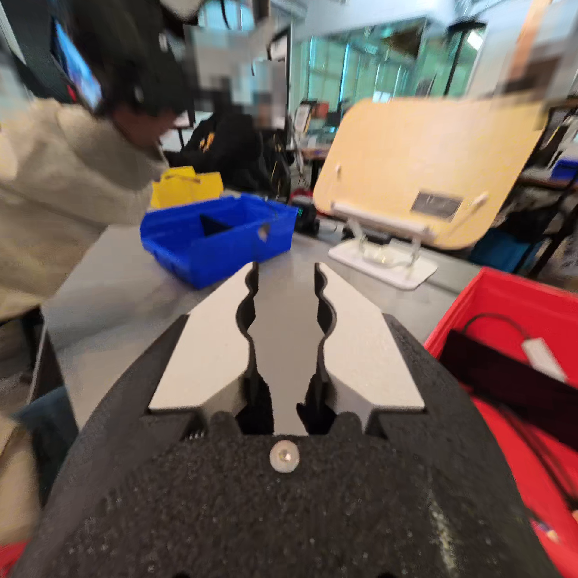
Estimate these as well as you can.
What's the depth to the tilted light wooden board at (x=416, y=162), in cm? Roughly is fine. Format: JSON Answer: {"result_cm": 44}
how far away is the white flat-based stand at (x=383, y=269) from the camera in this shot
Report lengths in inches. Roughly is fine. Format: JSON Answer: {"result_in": 22}
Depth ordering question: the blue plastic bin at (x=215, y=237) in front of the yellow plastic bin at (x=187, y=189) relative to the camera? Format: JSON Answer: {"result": true}
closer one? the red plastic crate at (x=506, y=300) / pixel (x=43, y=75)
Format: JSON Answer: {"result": "red plastic crate at (x=506, y=300)"}
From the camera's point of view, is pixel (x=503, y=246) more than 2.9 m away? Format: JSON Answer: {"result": false}
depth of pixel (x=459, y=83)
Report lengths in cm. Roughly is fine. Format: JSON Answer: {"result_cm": 458}
